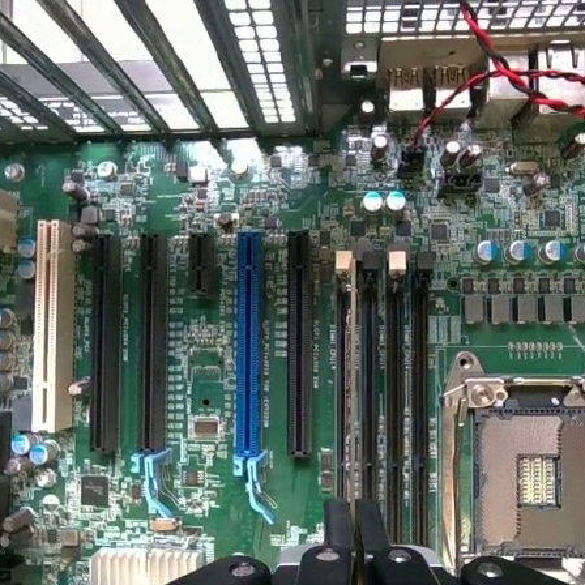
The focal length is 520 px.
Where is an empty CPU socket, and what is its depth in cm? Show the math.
Location: (536, 482)
Edges: (537, 555), (540, 409)
Size in the image = √((540 − 537)² + (555 − 409)²) = 146 px
True size ≈ 5.8 cm
Distance from the camera = focal length × true size / size in the image = 520 × 5.8 / 146 = 20.7 cm
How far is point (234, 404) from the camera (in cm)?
21.5
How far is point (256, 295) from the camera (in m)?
0.209
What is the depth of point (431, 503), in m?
0.208
